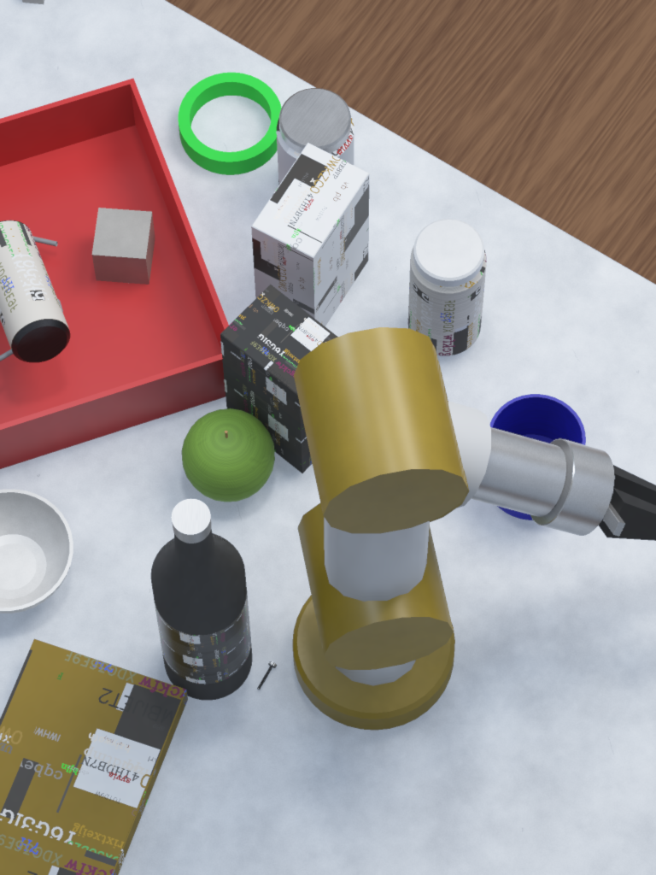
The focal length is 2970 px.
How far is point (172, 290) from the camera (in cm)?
269.6
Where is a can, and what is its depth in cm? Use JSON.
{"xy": [28, 298], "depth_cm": 257.4}
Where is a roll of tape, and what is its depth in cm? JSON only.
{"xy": [223, 89], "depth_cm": 277.6}
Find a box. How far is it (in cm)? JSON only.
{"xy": [313, 233], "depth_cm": 254.3}
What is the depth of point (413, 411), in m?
2.098
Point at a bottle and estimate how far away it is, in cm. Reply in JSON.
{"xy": [202, 607], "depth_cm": 235.3}
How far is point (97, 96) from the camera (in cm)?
270.7
